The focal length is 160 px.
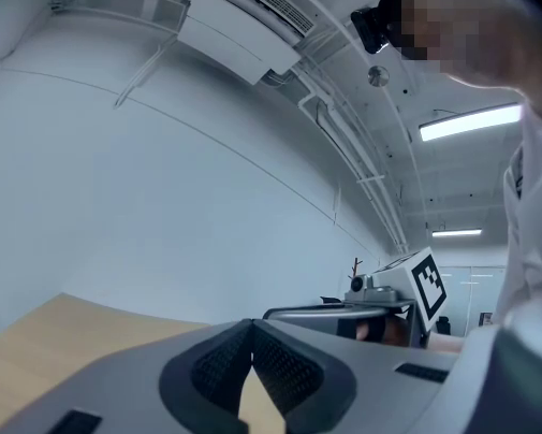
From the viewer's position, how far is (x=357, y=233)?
2.640 metres

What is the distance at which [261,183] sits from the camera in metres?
1.414

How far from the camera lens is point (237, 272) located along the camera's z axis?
1.139 m

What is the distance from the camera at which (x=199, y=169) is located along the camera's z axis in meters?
1.070

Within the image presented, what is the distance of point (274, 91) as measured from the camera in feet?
5.873

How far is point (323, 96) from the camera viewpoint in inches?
53.84

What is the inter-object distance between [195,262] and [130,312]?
51.7 cm

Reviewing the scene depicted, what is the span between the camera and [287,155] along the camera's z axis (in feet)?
5.578

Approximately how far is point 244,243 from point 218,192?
0.427 metres

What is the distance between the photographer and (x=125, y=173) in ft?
2.458

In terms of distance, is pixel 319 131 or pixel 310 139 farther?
pixel 319 131

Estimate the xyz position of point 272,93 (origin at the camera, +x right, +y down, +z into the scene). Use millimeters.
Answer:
(48, -1479, 1750)

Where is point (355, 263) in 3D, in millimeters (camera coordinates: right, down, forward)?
(1119, 581, 1971)

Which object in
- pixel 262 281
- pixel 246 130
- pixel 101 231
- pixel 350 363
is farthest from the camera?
pixel 246 130

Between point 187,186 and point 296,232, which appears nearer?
point 187,186

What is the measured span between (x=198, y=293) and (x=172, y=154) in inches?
38.09

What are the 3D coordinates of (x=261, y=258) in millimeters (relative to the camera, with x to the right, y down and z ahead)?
(-76, 339, 1297)

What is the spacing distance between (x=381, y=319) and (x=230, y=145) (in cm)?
140.3

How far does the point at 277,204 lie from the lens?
1.500 meters

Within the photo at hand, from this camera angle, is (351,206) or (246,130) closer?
(246,130)

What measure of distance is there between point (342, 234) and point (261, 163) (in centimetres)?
155.7

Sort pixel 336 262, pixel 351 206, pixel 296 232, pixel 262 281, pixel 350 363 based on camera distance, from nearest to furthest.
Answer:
pixel 350 363
pixel 262 281
pixel 296 232
pixel 336 262
pixel 351 206

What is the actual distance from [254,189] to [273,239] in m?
0.453
